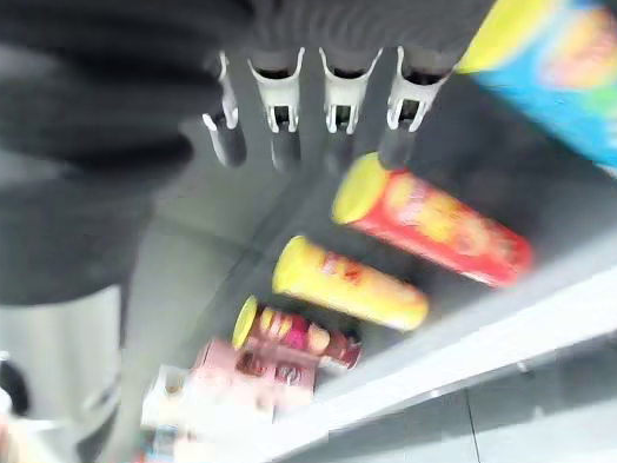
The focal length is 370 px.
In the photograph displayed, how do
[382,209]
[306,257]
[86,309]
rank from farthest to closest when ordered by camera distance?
1. [306,257]
2. [382,209]
3. [86,309]

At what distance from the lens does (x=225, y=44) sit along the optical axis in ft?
0.200

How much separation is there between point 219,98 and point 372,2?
0.032m

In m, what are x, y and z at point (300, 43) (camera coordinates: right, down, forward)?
(-0.001, -0.036, 0.072)

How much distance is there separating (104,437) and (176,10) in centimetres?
20.0

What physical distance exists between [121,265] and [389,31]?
0.084m

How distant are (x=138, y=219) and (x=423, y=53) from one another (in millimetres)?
85

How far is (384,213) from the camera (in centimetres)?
31.0

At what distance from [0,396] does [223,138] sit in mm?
132

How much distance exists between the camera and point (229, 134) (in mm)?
181

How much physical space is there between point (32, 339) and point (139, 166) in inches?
2.52

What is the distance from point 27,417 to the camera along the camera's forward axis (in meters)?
0.128

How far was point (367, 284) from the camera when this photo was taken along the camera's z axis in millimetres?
433

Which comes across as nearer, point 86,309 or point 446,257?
point 86,309

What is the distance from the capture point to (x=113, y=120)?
67 mm

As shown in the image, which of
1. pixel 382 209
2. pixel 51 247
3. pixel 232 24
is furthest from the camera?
pixel 382 209

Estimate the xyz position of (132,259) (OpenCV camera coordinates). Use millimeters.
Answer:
(-49, 8, 104)

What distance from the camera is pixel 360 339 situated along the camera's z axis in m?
0.593

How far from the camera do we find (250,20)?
0.061m

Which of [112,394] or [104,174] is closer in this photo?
[104,174]

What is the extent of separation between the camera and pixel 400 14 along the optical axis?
0.068m

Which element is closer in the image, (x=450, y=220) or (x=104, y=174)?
(x=104, y=174)

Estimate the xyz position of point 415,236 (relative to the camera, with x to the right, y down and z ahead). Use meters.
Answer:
(0.095, 0.004, 0.331)
